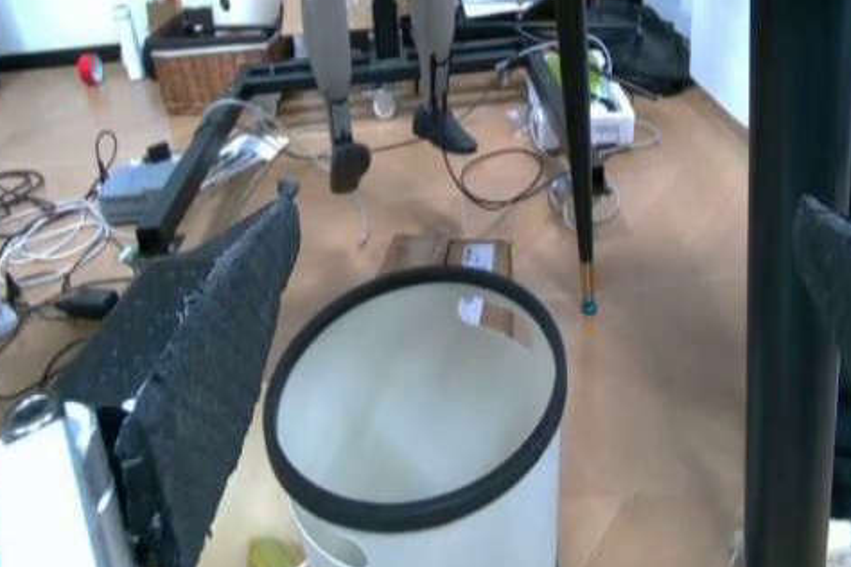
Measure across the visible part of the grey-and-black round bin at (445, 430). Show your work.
Actual size ≈ 21.0 cm
Edge pixels: (264, 430), (559, 430)
Size in pixels = 559 − 264 = 295 px
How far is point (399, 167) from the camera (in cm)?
169.5
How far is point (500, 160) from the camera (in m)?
1.69
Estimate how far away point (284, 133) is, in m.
1.90
